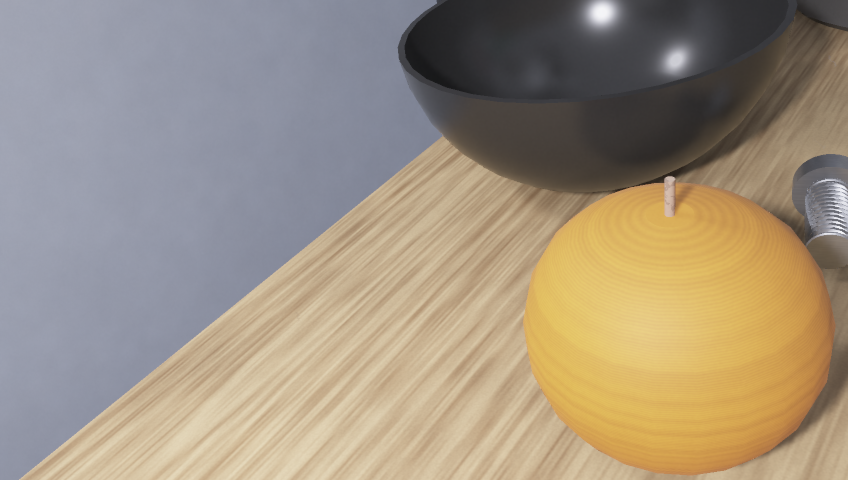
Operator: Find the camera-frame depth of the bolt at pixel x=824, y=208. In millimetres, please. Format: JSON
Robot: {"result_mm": 266}
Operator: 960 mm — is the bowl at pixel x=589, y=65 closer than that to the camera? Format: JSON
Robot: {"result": true}
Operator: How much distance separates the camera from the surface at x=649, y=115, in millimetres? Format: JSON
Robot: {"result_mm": 266}
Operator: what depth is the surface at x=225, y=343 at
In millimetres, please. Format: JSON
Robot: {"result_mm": 297}
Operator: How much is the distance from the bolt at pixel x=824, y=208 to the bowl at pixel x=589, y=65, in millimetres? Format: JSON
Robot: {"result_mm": 165}
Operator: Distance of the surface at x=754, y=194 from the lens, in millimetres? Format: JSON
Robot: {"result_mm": 312}
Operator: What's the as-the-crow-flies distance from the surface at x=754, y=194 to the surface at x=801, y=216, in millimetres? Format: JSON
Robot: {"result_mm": 22}
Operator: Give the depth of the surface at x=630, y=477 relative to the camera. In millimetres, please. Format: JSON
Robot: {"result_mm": 215}
